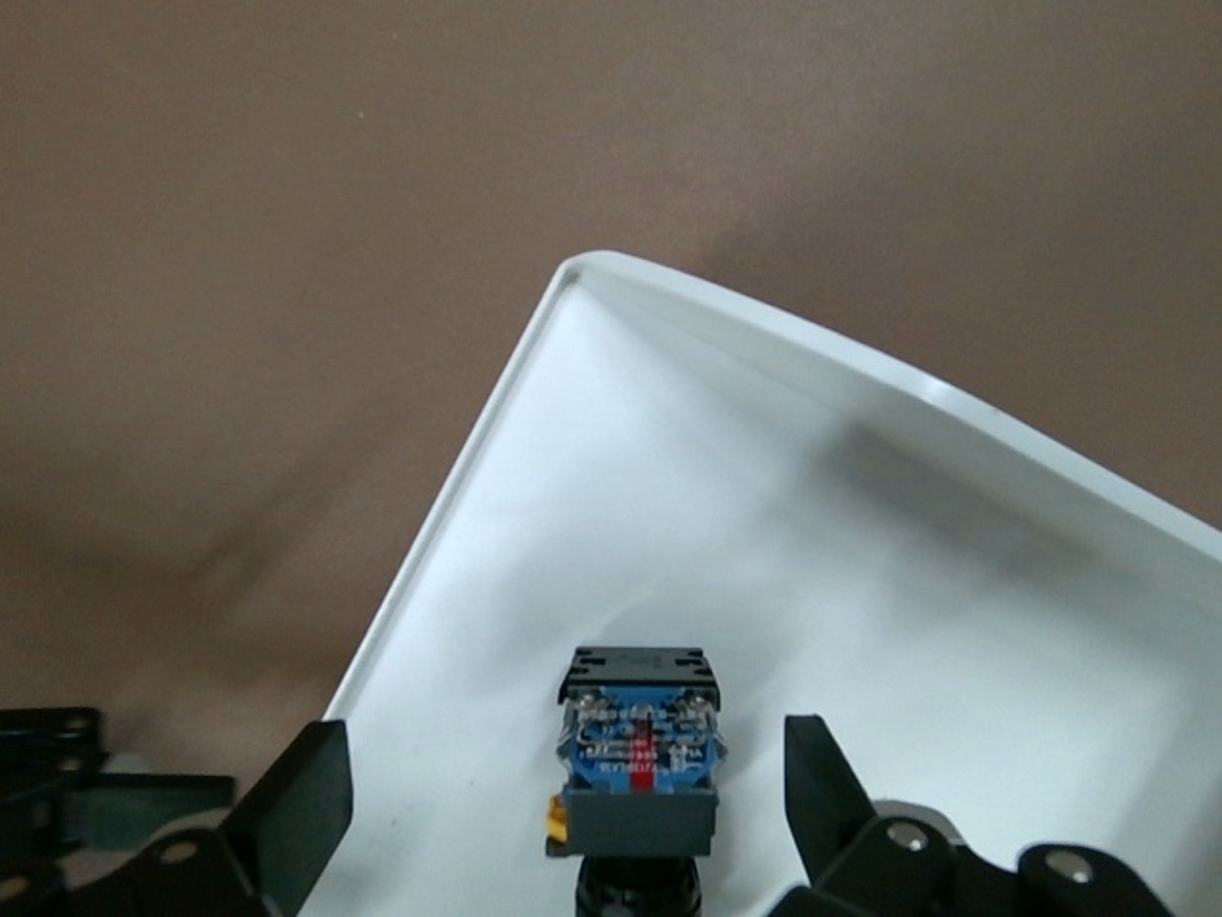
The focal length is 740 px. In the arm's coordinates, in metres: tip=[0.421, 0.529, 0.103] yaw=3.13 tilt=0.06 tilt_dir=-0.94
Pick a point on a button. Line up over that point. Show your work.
Button: pixel (558, 831)
Where the gripper would land: (567, 730)
Offset right in the picture ≈ -0.003 m
Offset up in the picture ≈ -0.024 m
Picture right, in the arm's axes = (cos(yaw), sin(yaw)) = (cos(3.13), sin(3.13)) = (-1.000, 0.012)
Picture up, in the arm's axes = (-sin(yaw), cos(yaw)) = (-0.012, -1.000)
Move = offset right × picture right + offset up × picture up = -0.003 × (-1.000, 0.012) + (-0.024) × (-0.012, -1.000) = (0.003, 0.024) m
Goal = tip + move = (0.421, 0.529) + (0.003, 0.024) = (0.424, 0.553) m
Length of the move = √(0.003² + 0.024²) = 0.024 m
Already lined up (within 0.02 m)? 0.024 ≥ 0.02, so no
